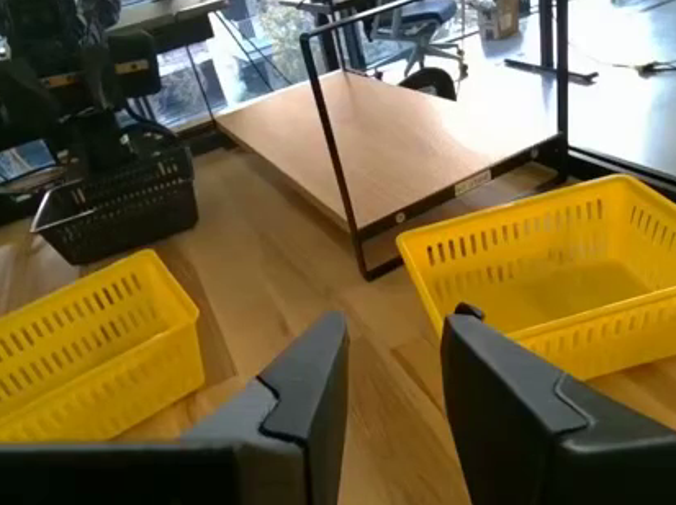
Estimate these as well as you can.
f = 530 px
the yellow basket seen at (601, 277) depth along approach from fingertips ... 218 millimetres
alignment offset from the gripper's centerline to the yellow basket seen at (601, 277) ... right: 153 millimetres; down: 88 millimetres
